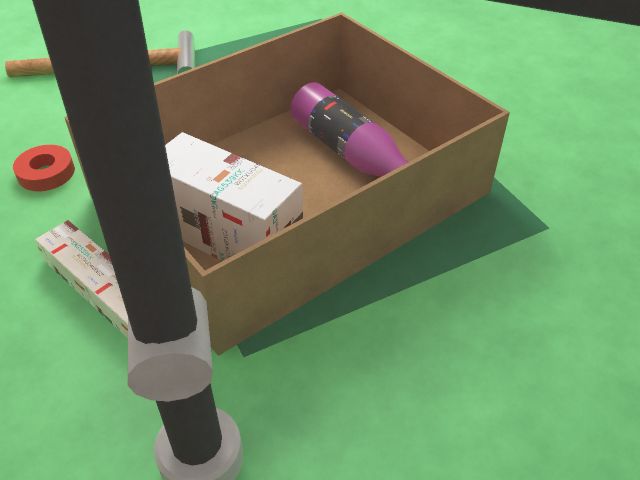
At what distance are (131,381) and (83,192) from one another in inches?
18.28

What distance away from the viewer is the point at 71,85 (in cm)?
29.0

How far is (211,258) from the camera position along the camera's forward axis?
2.462 ft

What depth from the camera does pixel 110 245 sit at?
367 millimetres

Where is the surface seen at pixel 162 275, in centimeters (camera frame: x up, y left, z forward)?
(-2.0, 9.1, 38.2)

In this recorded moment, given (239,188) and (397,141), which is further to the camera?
(397,141)

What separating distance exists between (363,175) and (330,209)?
0.23m

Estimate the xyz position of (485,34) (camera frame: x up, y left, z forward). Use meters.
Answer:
(0.344, -0.277, 1.111)

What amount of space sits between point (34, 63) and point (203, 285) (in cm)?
61.2

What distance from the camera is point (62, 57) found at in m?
0.28

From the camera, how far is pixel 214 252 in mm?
744

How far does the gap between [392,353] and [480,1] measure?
78.9cm

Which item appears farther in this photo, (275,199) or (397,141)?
(397,141)

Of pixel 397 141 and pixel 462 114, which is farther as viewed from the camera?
pixel 397 141

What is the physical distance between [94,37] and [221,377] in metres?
0.43

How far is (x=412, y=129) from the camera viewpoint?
895 millimetres

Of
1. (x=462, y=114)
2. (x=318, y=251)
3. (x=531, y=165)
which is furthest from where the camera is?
(x=531, y=165)

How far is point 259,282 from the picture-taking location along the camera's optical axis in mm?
634

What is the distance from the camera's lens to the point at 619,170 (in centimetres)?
86.4

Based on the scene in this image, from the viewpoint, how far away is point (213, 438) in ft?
1.76

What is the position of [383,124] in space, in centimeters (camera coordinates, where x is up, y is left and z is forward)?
(16.2, -8.9, 92.8)

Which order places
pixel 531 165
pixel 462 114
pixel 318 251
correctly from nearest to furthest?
pixel 318 251, pixel 462 114, pixel 531 165

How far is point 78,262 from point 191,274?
17.0 cm
